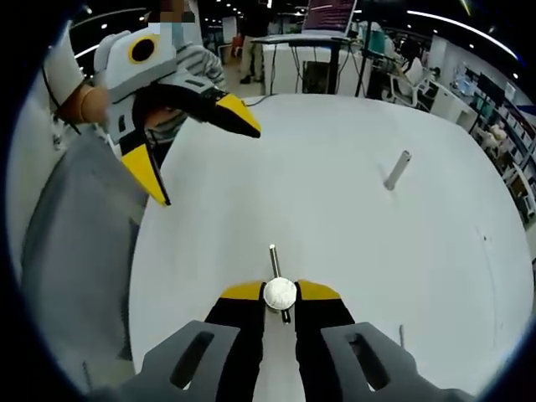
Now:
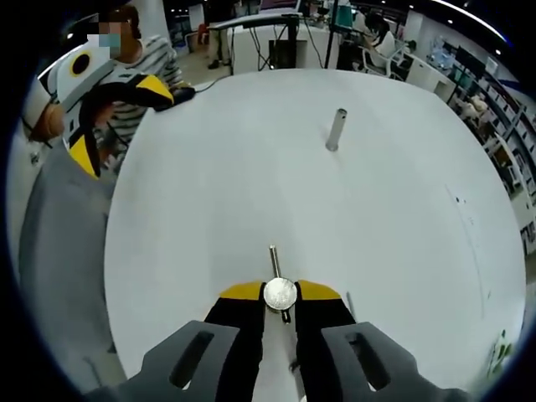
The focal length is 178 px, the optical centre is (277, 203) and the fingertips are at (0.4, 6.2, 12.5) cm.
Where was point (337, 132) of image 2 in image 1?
[398, 173]
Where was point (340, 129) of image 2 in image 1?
[402, 170]
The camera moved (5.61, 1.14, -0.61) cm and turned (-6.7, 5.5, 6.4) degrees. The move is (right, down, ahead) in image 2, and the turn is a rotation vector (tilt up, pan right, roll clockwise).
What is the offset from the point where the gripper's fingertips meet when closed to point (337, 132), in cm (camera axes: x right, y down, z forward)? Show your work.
Same point in image 1: (398, 173)
Lens distortion: too large to triangulate
Estimated depth ≈ 20.5 cm
Right of the camera ≈ 7.8 cm
Down from the camera ≈ -9.1 cm
Offset = (right, down, depth) − fingertips = (7.8, -9.1, 20.5) − (0.4, 6.2, 12.5) = (7.4, -15.3, 8.0) cm
Between the fingers? no
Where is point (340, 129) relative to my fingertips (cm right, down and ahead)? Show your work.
Same point in image 1: (402, 170)
Lens distortion: too large to triangulate
Estimated depth ≈ 19.9 cm
Right of the camera ≈ 8.0 cm
Down from the camera ≈ -9.4 cm
Offset = (right, down, depth) − fingertips = (8.0, -9.4, 19.9) − (0.4, 6.2, 12.5) = (7.6, -15.6, 7.4) cm
Between the fingers? no
